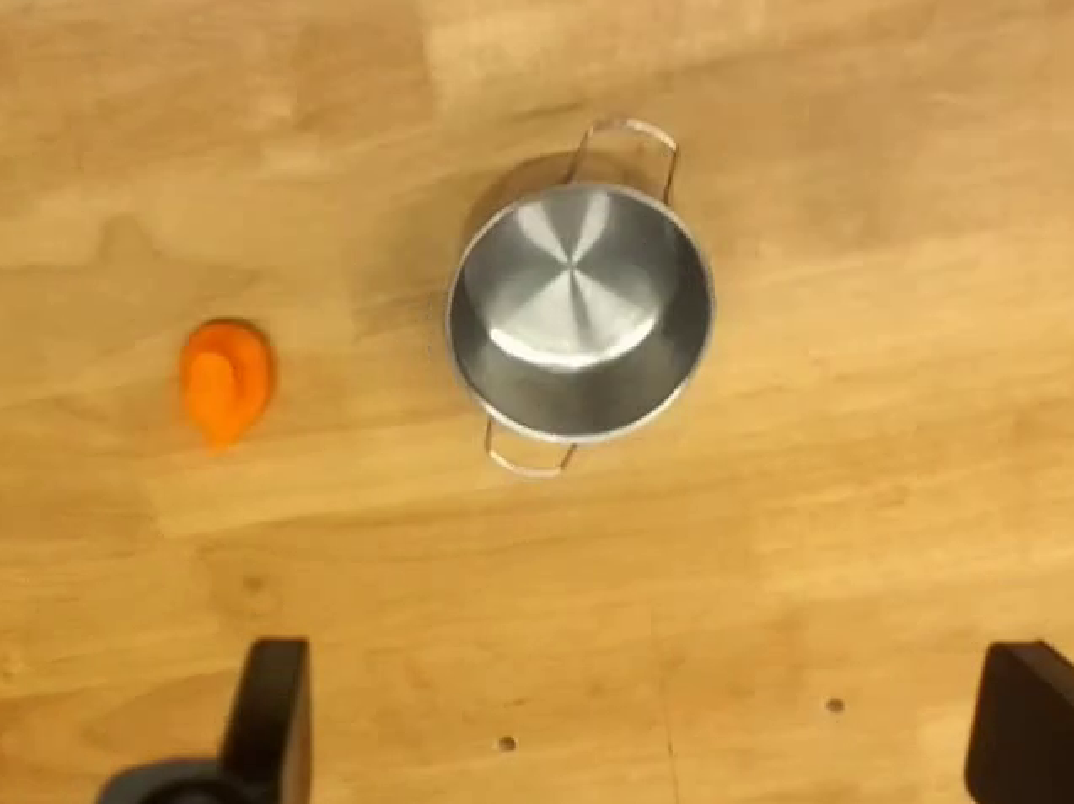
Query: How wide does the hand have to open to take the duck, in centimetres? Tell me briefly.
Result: The duck has a width of 4.0 cm.
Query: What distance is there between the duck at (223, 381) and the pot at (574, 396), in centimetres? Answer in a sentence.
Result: distance from the duck to the pot is roughly 13.9 cm
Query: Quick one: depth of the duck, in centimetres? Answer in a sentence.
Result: The distance between the camera and the duck comes out to 49.0 cm.
